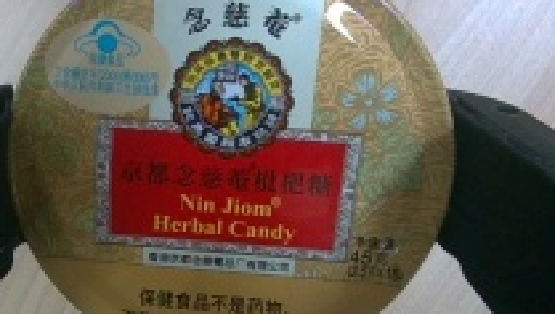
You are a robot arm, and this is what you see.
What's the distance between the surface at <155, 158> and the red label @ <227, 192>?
0.5 in
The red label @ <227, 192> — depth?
3.4 in
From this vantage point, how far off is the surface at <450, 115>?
3.5 in
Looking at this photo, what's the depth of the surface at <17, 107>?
3.2 in
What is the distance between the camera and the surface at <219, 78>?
3.2 in
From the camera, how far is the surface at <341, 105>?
3.4 in
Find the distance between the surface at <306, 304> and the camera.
3.7 in
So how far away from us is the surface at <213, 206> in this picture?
3.5 in
